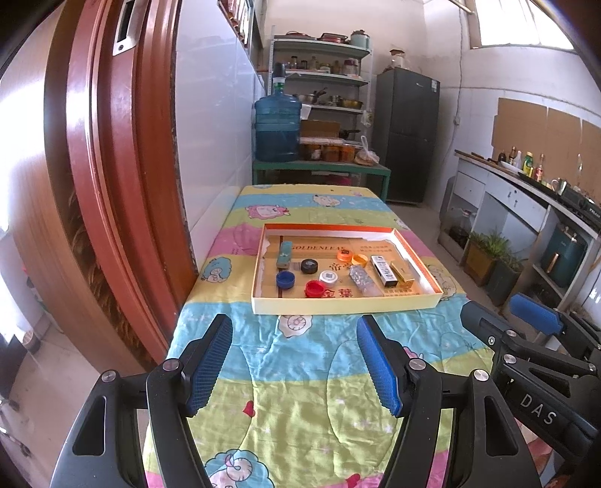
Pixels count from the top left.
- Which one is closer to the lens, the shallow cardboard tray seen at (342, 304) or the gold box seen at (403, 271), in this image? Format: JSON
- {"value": "shallow cardboard tray"}
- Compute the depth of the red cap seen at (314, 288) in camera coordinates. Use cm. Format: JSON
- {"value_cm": 36.7}
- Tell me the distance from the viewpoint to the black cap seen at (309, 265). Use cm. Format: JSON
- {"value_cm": 39.8}
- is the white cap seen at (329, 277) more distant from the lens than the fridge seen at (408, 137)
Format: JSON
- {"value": false}
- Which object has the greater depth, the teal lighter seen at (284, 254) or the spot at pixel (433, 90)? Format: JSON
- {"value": "spot at pixel (433, 90)"}
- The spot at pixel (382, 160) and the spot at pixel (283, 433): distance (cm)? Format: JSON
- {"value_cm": 241.7}
